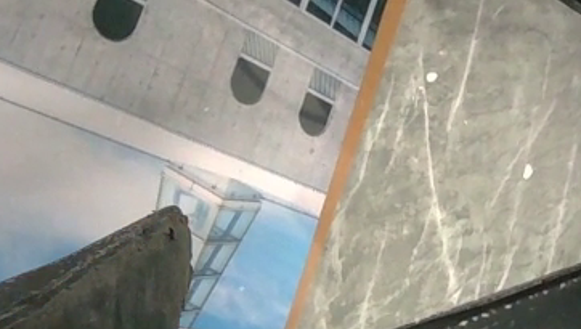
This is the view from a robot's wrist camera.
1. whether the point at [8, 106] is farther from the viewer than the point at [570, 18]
No
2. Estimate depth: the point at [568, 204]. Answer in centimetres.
Approx. 45.6 cm
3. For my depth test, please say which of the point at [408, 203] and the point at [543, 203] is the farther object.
The point at [543, 203]
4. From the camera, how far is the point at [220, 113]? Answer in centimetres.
Approx. 29.7 cm
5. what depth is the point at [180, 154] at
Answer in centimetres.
Approx. 28.8 cm
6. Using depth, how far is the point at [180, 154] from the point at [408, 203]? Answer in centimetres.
Approx. 13.4 cm
